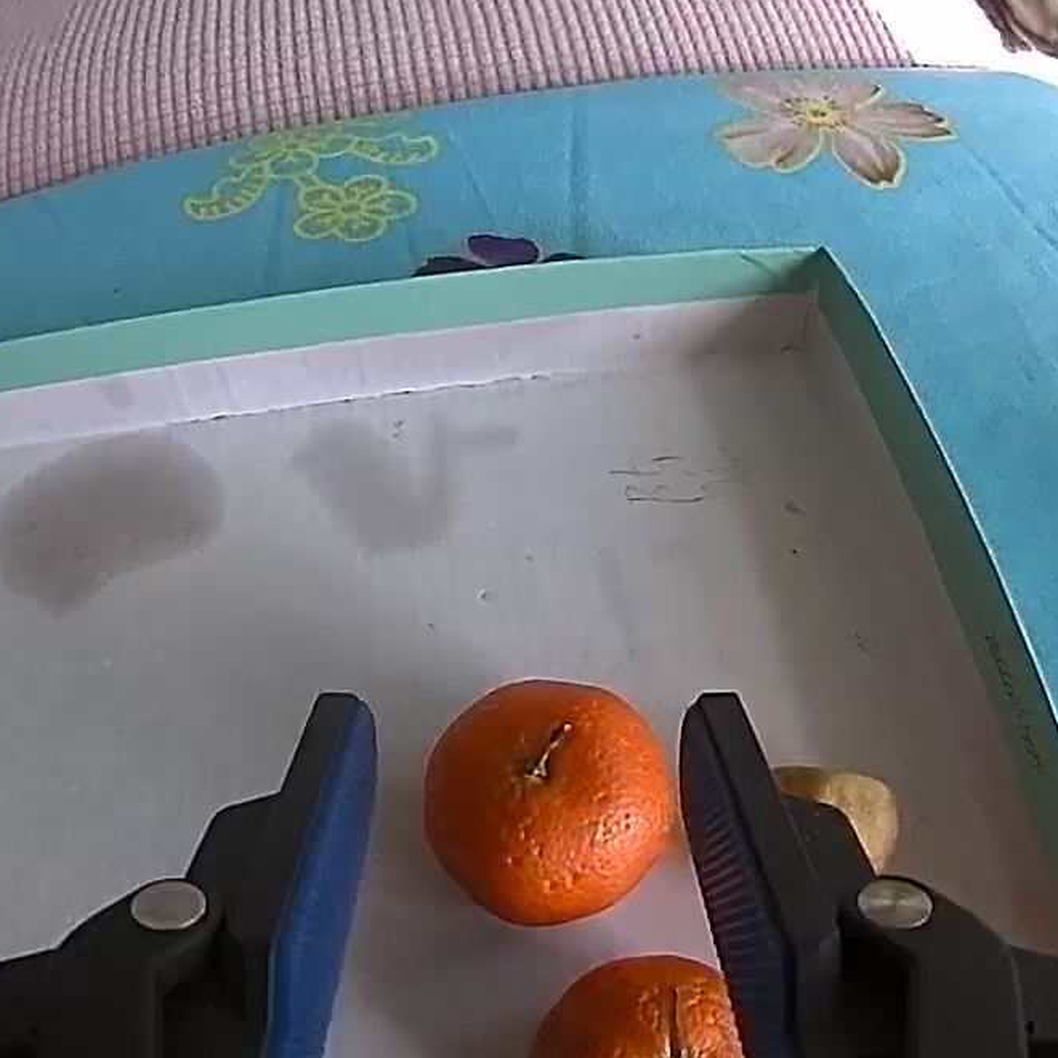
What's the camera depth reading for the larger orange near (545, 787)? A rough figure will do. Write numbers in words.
five inches
